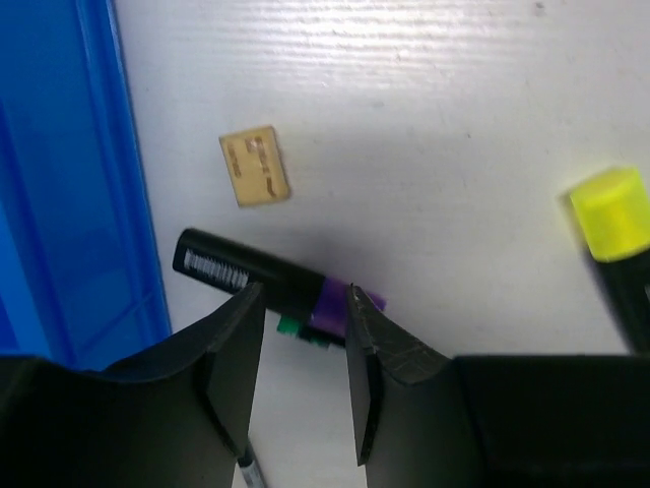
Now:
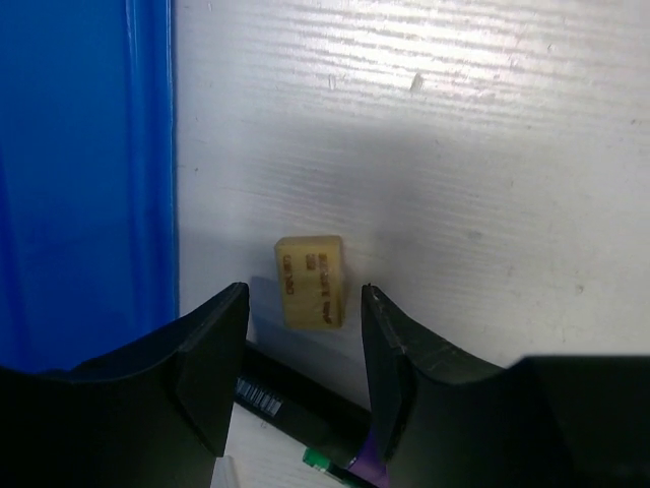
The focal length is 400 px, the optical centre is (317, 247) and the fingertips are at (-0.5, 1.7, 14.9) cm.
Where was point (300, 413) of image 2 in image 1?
[262, 275]
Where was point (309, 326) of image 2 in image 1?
[258, 203]
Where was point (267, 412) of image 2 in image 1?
[237, 284]
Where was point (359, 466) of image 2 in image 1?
[319, 320]
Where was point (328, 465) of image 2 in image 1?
[297, 329]
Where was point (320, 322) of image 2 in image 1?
[266, 198]
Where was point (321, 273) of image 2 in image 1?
[259, 153]
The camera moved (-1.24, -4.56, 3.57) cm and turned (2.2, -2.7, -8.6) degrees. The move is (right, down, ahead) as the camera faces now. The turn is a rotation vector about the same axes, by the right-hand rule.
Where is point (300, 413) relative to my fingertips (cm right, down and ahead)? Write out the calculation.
Same point in image 1: (262, 275)
Lens distortion: small
Corrected for the turn = (262, 275) rotated by (-2.2, 2.7, 8.6) degrees = (276, 283)
Disparity in y = 283 − 413 = -130 px
Pixels from centre = 283 − 247 = 36 px
Depth = (focal length × move down − pixels from centre × move ahead) ÷ disparity = (400 × (-4.56) − 36 × 3.57) ÷ (-130) = (-1824 − 128.52) ÷ (-130) = -1952.52 ÷ (-130) = 15.0 cm
Right of the camera = (x − centre x) × depth ÷ focal length = (300 − 317) × 15.0 ÷ 400 = -0.6 cm
Down from the camera = (y − centre y) × depth ÷ focal length = (413 − 247) × 15.0 ÷ 400 = 6.2 cm
Offset = (right, down, depth) − fingertips = (-0.6, 6.2, 15.0) − (-0.5, 1.7, 14.9) = (-0.1, 4.5, 0.1) cm
Between the fingers? no
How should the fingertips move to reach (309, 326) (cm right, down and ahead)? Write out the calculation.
Same point in image 1: (258, 203)
Lens distortion: small
Corrected for the turn = (258, 203) rotated by (-2.2, 2.7, 8.6) degrees = (283, 212)
Disparity in y = 212 − 326 = -114 px
Pixels from centre = 212 − 247 = -35 px
Depth = (focal length × move down − pixels from centre × move ahead) ÷ disparity = (400 × (-4.56) − (-35) × 3.57) ÷ (-114) = (-1824 − (-124.95)) ÷ (-114) = -1699.05 ÷ (-114) = 14.9 cm
Right of the camera = (x − centre x) × depth ÷ focal length = (309 − 317) × 14.9 ÷ 400 = -0.3 cm
Down from the camera = (y − centre y) × depth ÷ focal length = (326 − 247) × 14.9 ÷ 400 = 2.9 cm
Offset = (right, down, depth) − fingertips = (-0.3, 2.9, 14.9) − (-0.5, 1.7, 14.9) = (0.2, 1.2, 0.0) cm
Between the fingers? yes
